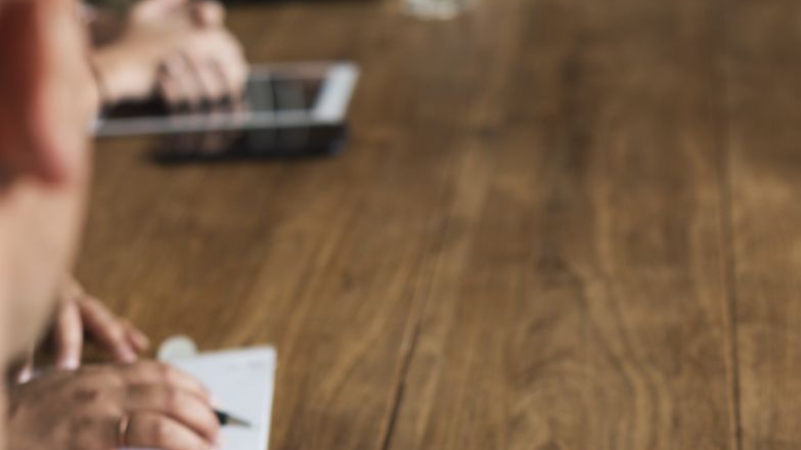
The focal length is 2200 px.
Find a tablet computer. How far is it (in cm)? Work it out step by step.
Position in the image: (249, 119)
Edge pixels: (98, 136), (349, 101)
Size in pixels = sqrt((349 - 98)^2 + (136 - 101)^2) = 253 px
Physical size: about 23.8 cm
Distance = focal length * physical size / size in pixels = 2200 * 23.8 / 253 = 207.0 cm
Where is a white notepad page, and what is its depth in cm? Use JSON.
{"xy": [237, 444], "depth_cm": 161.8}
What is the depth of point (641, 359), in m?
1.68
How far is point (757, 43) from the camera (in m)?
2.16
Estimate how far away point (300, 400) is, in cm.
166.1
